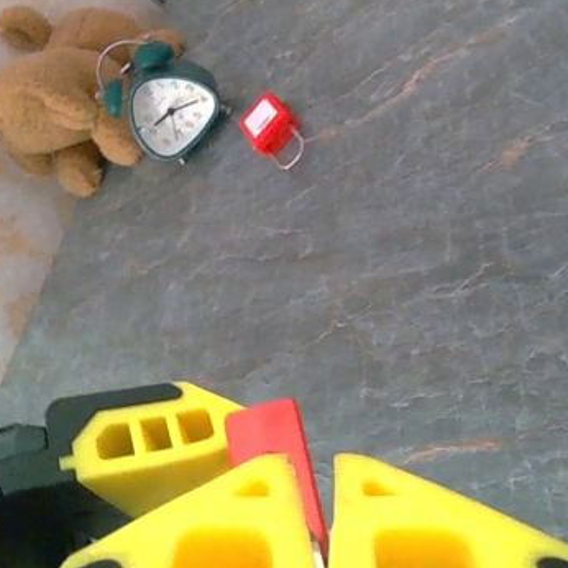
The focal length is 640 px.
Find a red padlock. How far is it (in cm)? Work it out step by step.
Location: (270, 125)
Edges: (257, 151), (293, 115)
Size in pixels = sqrt((293 - 257)^2 + (151 - 115)^2) = 51 px
Physical size ≈ 4.1 cm
Depth = focal length * physical size / size in pixels = 640 * 4.1 / 51 = 51.5 cm
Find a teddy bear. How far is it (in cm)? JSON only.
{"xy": [46, 114], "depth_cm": 63.7}
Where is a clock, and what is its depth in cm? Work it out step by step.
Location: (166, 96)
Edges: (127, 68), (204, 135)
Size in pixels = sqrt((204 - 127)^2 + (135 - 68)^2) = 102 px
Physical size ≈ 8.9 cm
Depth = focal length * physical size / size in pixels = 640 * 8.9 / 102 = 55.8 cm
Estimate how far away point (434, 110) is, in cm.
43.3
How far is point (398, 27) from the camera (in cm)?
49.4
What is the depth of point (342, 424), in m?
0.376
